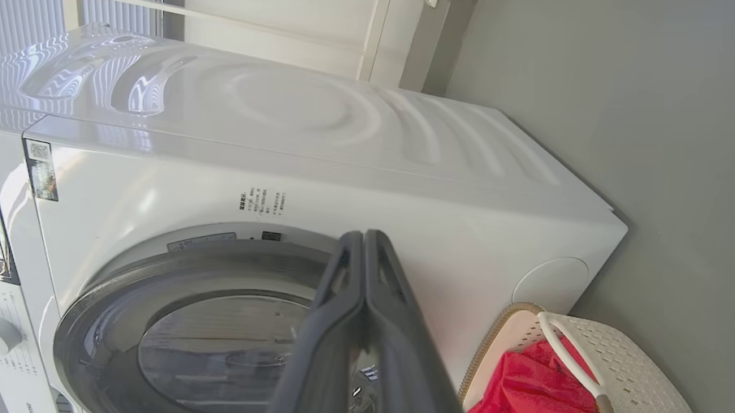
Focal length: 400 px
Between the cream basket at (x=643, y=406) and the washing machine at (x=335, y=122), which is at greater depth?
Answer: washing machine
Between the spot at (x=572, y=10) and the spot at (x=686, y=316), which is at greater depth?
Answer: spot at (x=572, y=10)
Between the spot at (x=140, y=52) and the spot at (x=308, y=260), which is at greater depth?
Answer: spot at (x=140, y=52)
Between the spot at (x=581, y=230) and the spot at (x=175, y=10), which is at greater depth?
Answer: spot at (x=175, y=10)
